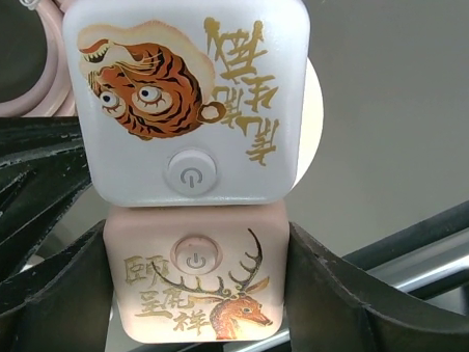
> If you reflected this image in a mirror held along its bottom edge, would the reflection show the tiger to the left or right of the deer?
left
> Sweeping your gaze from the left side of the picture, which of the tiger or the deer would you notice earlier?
the tiger
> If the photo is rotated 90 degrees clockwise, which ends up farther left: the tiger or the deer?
the deer
